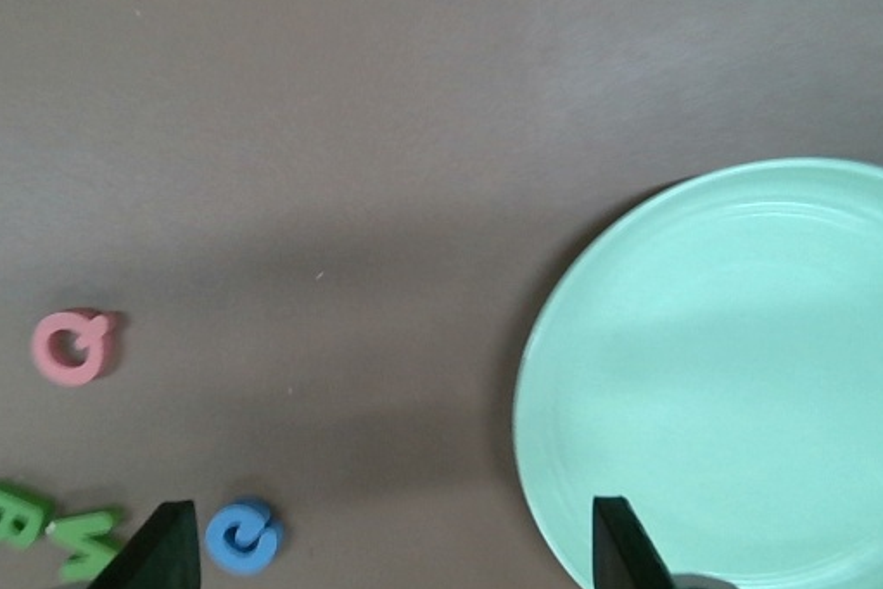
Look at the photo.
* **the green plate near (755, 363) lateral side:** Right.
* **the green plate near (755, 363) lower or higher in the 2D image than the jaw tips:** Higher.
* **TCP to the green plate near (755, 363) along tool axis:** 10 cm.
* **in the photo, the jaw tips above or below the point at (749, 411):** Below.
